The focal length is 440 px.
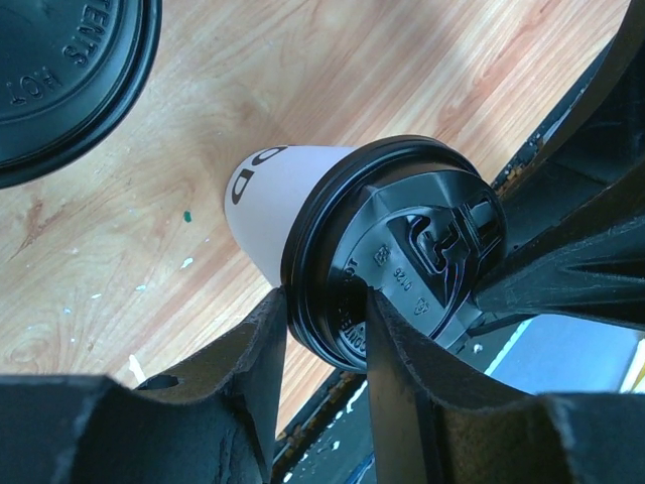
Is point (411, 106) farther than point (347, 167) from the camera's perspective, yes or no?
Yes

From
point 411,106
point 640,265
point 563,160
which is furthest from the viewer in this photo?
point 411,106

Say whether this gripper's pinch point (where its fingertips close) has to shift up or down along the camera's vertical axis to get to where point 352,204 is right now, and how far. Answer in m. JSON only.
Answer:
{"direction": "up", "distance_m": 0.031}

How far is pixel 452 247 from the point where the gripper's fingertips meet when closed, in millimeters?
49

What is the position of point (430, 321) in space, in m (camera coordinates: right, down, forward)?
(0.041, 0.030, 0.163)

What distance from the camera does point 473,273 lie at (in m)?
0.16

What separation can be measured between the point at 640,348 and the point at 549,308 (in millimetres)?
554

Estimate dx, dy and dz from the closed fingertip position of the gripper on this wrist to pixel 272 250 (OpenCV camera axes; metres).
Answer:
(-0.020, -0.016, 0.018)

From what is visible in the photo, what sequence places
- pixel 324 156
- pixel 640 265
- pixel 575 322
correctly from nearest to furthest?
pixel 640 265 → pixel 324 156 → pixel 575 322

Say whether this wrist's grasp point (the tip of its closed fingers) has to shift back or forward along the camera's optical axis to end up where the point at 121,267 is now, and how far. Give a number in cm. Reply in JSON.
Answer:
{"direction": "forward", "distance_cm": 7.0}

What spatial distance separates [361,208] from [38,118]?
0.08 metres

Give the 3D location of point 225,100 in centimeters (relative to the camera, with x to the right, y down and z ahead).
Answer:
(-4.9, -7.1, 22.0)

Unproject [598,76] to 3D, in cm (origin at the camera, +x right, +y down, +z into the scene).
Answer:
(9.2, -5.6, 14.4)

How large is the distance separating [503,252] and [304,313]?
0.08m

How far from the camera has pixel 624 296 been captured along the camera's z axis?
14.2 cm

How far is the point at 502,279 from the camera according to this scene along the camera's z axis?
0.15m

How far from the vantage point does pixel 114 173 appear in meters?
0.20

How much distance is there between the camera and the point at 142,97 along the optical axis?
7.94 inches

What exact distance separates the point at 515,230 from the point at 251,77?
14.8 centimetres

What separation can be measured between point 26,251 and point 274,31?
0.16m

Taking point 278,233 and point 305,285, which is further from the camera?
point 278,233

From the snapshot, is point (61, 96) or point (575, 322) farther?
point (575, 322)

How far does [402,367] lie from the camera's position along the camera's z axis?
8.3 cm

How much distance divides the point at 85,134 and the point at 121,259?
134 mm

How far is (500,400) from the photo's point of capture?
0.06m

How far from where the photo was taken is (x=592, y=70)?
0.36 m

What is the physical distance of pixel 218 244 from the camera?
0.24m
